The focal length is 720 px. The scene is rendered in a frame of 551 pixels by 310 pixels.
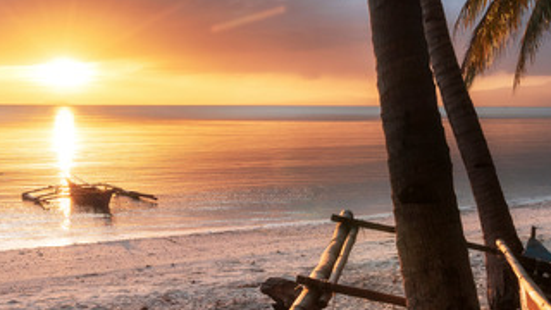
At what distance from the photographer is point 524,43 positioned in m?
13.0

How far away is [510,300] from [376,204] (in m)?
21.9

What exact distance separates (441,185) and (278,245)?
1551 centimetres

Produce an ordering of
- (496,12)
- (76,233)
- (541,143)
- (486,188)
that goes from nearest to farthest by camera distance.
(486,188), (496,12), (76,233), (541,143)

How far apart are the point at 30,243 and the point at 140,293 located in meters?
8.67

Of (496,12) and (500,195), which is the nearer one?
(500,195)

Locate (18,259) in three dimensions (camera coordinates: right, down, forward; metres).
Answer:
(-6.34, 2.56, 17.32)

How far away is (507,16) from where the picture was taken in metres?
11.2

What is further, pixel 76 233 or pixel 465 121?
pixel 76 233

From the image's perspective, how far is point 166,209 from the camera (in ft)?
91.6

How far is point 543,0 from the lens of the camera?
12.8 m

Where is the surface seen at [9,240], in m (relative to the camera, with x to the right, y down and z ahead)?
(-7.92, 2.54, 20.89)

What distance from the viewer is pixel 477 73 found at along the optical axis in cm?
1185

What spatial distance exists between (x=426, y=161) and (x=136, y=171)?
1587 inches

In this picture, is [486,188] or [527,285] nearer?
[527,285]

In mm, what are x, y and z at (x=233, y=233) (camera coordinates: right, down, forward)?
(-1327, 2394, 22034)

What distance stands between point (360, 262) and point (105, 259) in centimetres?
624

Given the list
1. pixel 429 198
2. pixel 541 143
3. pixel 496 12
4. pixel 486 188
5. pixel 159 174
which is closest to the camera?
pixel 429 198

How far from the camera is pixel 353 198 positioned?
31.6m

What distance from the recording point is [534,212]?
26571mm

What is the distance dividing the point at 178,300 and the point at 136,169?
33.0 meters

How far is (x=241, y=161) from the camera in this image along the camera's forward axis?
165ft

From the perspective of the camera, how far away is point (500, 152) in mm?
62113
